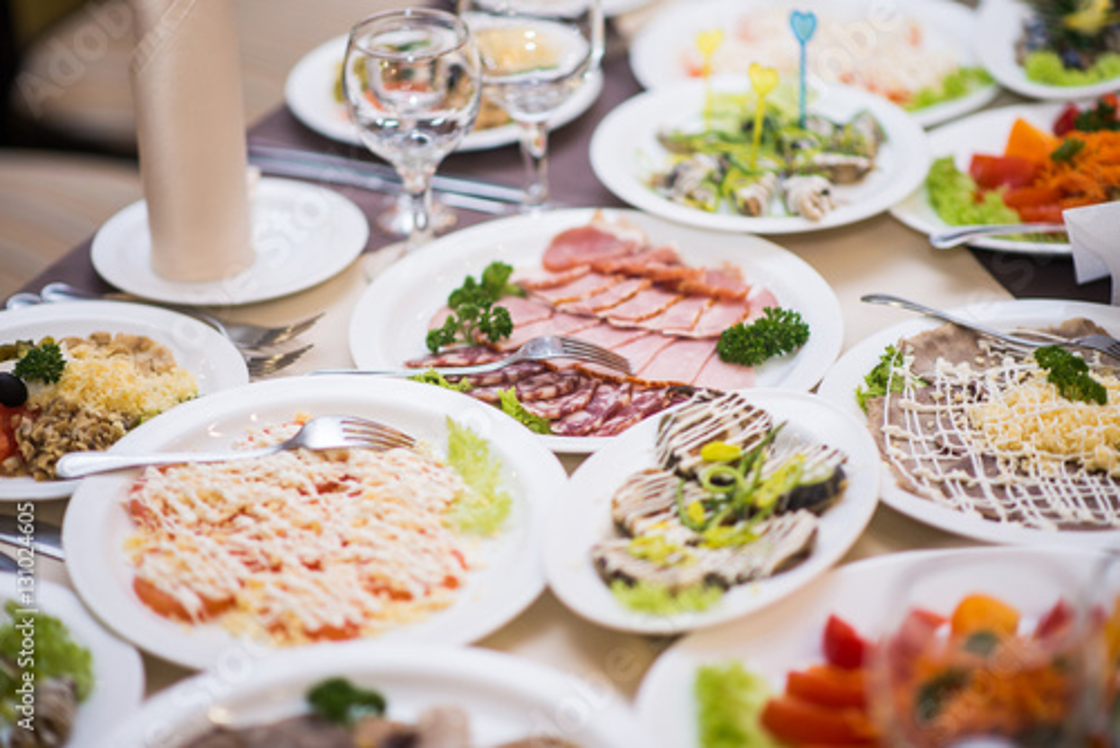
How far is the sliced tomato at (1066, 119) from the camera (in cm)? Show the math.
Opposite edges: (1077, 107), (1056, 136)
Real span ≈ 8.5 cm
Apparent span = √((1077 - 1056)² + (136 - 107)²) = 36 px
Focal length ≈ 1110 px
Depth = focal length · real span / apparent span = 1110 · 8.5 / 36 = 262.1 cm
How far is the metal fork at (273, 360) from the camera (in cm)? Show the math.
Opposite edges: (242, 353), (313, 346)
Real span ≈ 13.0 cm
Apparent span = √((313 - 242)² + (353 - 346)²) = 71 px
Depth = focal length · real span / apparent span = 1110 · 13.0 / 71 = 203.2 cm
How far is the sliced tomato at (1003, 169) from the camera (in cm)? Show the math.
Opposite edges: (969, 171), (1035, 174)
Real span ≈ 14.5 cm
Apparent span = √((1035 - 969)² + (174 - 171)²) = 66 px
Depth = focal length · real span / apparent span = 1110 · 14.5 / 66 = 243.9 cm
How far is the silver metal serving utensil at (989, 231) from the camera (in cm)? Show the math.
Opposite edges: (930, 242), (1062, 224)
Real span ≈ 26.6 cm
Apparent span = √((1062 - 930)² + (242 - 224)²) = 133 px
Depth = focal length · real span / apparent span = 1110 · 26.6 / 133 = 222.0 cm
